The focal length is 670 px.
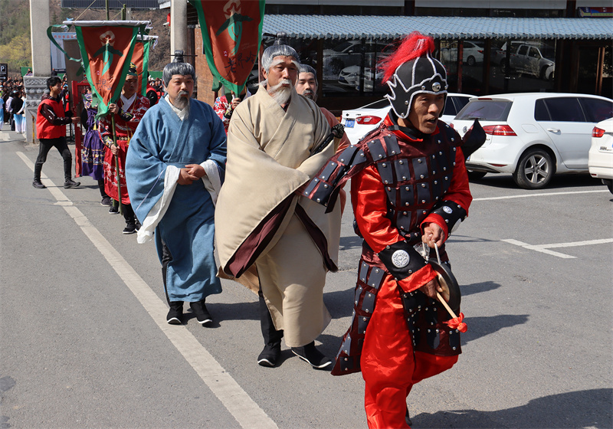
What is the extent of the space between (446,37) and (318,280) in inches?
619

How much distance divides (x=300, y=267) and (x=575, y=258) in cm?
397

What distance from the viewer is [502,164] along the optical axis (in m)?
11.2

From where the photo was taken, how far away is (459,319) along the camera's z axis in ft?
9.65

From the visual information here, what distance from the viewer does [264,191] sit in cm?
404

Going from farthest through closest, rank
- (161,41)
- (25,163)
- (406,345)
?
(161,41), (25,163), (406,345)

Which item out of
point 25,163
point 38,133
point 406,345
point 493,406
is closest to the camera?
point 406,345

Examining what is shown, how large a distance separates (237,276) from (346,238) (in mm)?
3809

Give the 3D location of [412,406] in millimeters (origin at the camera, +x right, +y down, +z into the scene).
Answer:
(596, 1079, 3762)

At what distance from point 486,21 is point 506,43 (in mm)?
1165

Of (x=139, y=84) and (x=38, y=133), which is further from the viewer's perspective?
(x=38, y=133)

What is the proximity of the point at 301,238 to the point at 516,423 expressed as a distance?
1.62m

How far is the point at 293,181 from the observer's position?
4.00 m

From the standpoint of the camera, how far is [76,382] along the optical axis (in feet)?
13.4

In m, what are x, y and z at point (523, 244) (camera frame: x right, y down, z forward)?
(2.45, 0.34, 7.54)

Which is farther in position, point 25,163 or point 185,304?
point 25,163

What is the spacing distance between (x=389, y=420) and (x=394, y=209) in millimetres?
986

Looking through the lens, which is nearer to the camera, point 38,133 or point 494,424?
point 494,424

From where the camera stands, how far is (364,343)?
3.23 m

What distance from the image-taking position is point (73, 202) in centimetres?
1035

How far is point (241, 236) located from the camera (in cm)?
416

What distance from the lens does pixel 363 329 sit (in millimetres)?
3248

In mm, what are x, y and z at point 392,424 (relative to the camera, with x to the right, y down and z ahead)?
(402, 977, 3119)
